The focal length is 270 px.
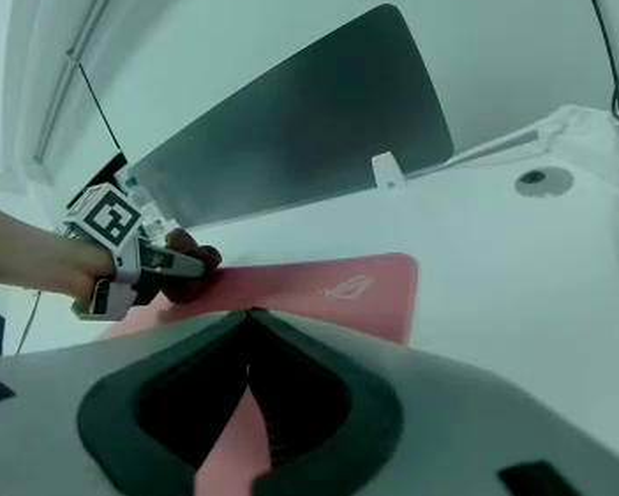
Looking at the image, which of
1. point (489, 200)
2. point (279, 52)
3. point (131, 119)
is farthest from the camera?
point (131, 119)

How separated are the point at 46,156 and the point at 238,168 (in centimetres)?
244.7

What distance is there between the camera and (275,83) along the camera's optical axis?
36.9 centimetres

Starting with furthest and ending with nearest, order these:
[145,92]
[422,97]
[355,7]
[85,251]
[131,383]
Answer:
[145,92]
[355,7]
[422,97]
[85,251]
[131,383]

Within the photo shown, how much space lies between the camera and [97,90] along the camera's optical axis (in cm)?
87.8

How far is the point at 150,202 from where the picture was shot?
635 mm

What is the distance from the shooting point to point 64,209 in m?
1.912

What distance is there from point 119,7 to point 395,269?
124.2 centimetres

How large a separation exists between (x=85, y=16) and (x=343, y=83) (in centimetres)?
128.2

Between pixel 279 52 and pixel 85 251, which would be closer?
pixel 85 251

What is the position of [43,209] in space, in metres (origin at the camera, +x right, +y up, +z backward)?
(-2.486, 0.207, -1.772)

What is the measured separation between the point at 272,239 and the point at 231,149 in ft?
0.650

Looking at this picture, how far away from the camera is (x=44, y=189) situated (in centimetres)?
176.6

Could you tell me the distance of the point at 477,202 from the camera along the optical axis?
29.3 centimetres

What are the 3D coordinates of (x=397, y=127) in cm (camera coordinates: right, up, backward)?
(13.4, 16.6, -36.2)

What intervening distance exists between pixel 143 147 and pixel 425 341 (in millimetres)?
1230

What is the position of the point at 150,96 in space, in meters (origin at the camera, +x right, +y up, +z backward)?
(-0.602, 0.563, -0.790)

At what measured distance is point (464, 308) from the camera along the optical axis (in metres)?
0.203

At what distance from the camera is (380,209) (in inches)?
15.04

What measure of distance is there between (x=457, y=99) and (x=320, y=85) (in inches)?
14.54

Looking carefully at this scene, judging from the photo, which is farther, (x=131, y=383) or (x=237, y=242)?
(x=237, y=242)

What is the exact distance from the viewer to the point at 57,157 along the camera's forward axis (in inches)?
57.74

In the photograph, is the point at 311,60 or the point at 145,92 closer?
the point at 311,60
